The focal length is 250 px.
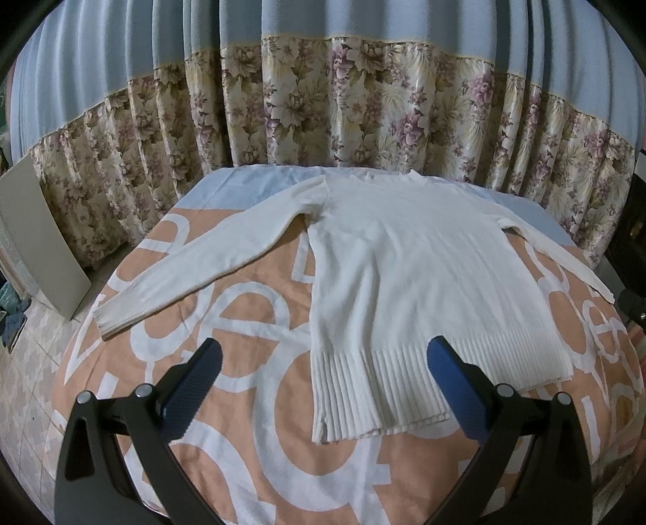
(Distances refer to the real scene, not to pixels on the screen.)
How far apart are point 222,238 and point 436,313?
346 millimetres

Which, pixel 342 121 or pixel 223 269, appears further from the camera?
pixel 342 121

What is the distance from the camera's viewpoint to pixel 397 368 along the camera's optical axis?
231 mm

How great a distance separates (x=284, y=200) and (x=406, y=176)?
1.064ft

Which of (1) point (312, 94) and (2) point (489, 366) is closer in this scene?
(2) point (489, 366)

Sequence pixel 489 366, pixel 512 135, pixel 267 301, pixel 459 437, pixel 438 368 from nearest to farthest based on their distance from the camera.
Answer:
1. pixel 438 368
2. pixel 459 437
3. pixel 489 366
4. pixel 267 301
5. pixel 512 135

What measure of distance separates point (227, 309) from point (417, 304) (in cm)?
23.5

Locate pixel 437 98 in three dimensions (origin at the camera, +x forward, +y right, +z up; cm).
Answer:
(62.8, 37.8, 55.6)

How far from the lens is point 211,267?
34.3 cm

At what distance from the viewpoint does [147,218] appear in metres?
1.066

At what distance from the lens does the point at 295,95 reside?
2.148ft

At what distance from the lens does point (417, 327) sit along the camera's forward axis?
0.873ft

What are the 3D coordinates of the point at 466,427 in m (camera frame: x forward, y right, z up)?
(0.062, 0.050, -0.057)

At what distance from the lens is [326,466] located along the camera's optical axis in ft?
0.525

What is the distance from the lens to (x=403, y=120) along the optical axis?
0.649 meters

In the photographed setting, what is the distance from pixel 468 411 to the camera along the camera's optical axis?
0.065 metres

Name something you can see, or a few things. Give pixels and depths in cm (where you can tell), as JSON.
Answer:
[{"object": "white long-sleeved knit sweater", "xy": [407, 262], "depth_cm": 34.9}, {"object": "pale board", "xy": [36, 242]}]

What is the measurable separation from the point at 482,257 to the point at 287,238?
33.1 cm
